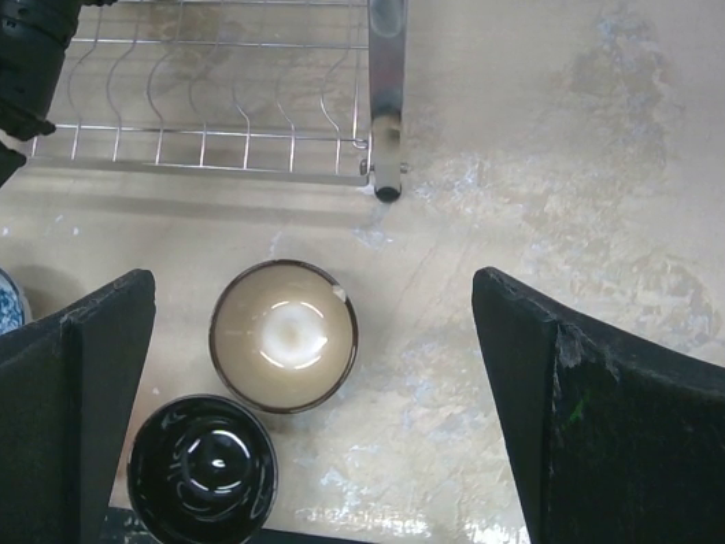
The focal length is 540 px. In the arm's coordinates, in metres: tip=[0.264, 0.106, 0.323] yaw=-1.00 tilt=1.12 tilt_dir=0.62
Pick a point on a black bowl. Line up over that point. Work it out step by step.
Black bowl: pixel (202, 465)
Where the gripper would land: (355, 321)
Error right in the image ≈ -0.128 m
Error up in the image ≈ -0.110 m
Image right, in the arm's axes = (cos(yaw), sin(yaw)) = (cos(-1.00), sin(-1.00)) = (0.540, -0.841)
Image up, in the arm's axes = (-sin(yaw), cos(yaw)) = (0.841, 0.540)
Move = error right * image right + error up * image up = -0.128 * (0.540, -0.841) + (-0.110) * (0.841, 0.540) = (-0.162, 0.048) m
New position = tip + move = (0.264, 0.106) + (-0.162, 0.048) = (0.102, 0.154) m
Length of the move = sqrt((-0.162)^2 + 0.048^2) = 0.169 m
Lined up before the move (within 0.02 m)? 0.169 >= 0.02, so no
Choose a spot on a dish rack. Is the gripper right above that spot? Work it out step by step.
Dish rack: pixel (256, 67)
Where the gripper would land: (355, 321)
Error right in the image ≈ -0.090 m
Error up in the image ≈ 0.240 m
Image right, in the arm's axes = (cos(yaw), sin(yaw)) = (cos(-1.00), sin(-1.00)) = (0.540, -0.841)
Image up, in the arm's axes = (-sin(yaw), cos(yaw)) = (0.841, 0.540)
Move = error right * image right + error up * image up = -0.090 * (0.540, -0.841) + 0.240 * (0.841, 0.540) = (0.153, 0.205) m
New position = tip + move = (0.264, 0.106) + (0.153, 0.205) = (0.417, 0.311) m
Length of the move = sqrt(0.153^2 + 0.205^2) = 0.256 m
Lined up (within 0.02 m)? 0.256 >= 0.02, so no
